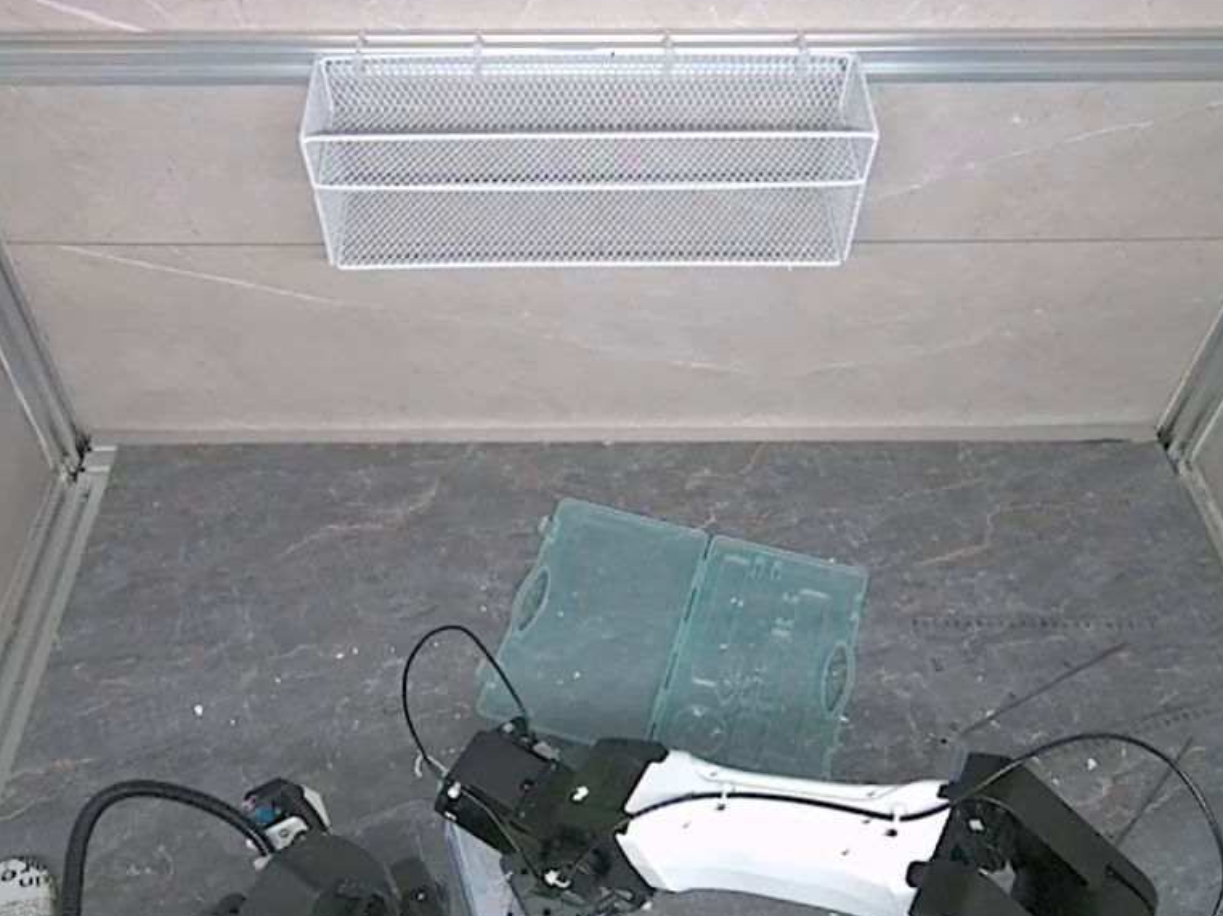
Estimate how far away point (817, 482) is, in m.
1.200
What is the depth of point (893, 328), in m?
1.168
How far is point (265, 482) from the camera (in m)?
1.202
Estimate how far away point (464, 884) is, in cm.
90.9
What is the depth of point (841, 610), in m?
1.091
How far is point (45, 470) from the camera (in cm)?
125.7
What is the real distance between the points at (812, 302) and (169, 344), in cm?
64.2
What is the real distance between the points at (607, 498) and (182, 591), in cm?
42.3
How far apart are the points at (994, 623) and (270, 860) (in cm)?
73.1
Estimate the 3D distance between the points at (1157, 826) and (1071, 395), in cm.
48.4
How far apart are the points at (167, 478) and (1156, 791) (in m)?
0.971
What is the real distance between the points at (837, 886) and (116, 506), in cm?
87.7
